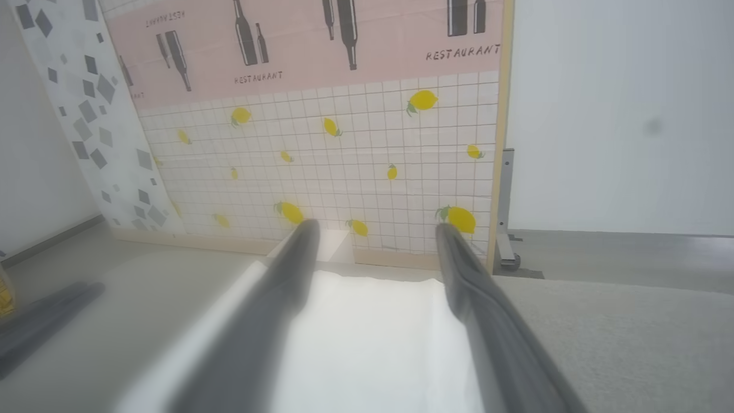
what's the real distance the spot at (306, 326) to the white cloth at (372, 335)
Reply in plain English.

The distance is about 7.9 centimetres.

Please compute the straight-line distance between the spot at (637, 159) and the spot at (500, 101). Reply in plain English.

Estimated: 45.2 centimetres.

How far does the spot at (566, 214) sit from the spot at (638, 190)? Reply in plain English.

Roughly 19.1 centimetres.

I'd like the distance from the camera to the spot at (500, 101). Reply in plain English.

It's roughly 68.5 centimetres from the lens.

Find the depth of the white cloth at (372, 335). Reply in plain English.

I'd say 31.9 centimetres.

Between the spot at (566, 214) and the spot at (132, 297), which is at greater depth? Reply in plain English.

It would be the spot at (566, 214).

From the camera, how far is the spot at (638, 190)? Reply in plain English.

Roughly 81.3 centimetres.

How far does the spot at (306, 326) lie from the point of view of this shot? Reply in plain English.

About 34.2 centimetres.

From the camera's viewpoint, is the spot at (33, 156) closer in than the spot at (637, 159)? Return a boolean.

False

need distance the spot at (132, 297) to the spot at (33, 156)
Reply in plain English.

Around 164.2 centimetres.

